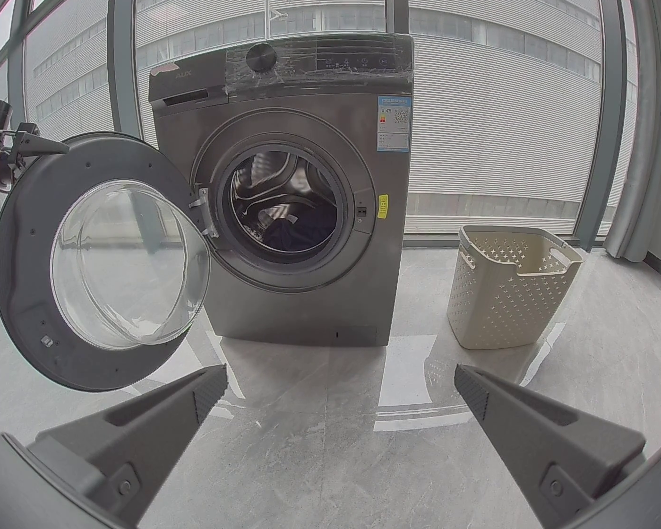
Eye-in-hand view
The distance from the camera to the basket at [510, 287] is 580 millimetres.
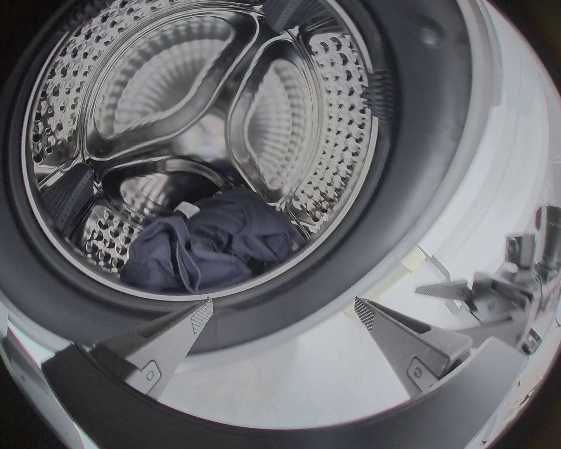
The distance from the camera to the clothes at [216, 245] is 209 millimetres.
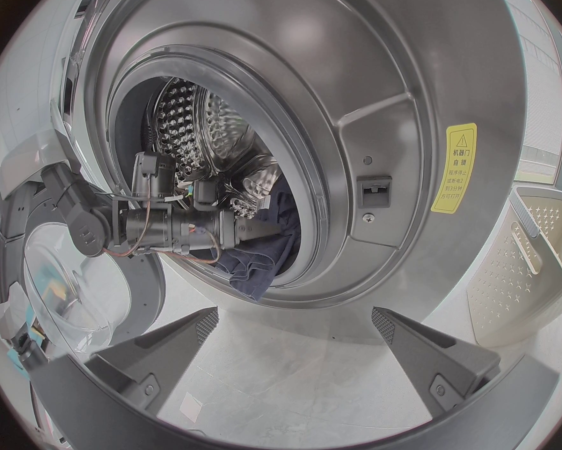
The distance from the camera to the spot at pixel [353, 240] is 129 millimetres.
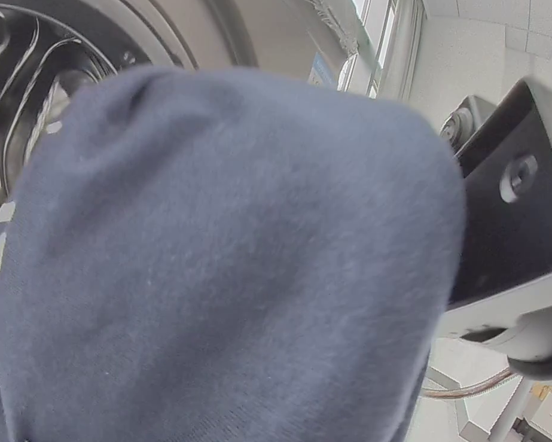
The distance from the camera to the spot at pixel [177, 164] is 69 millimetres.
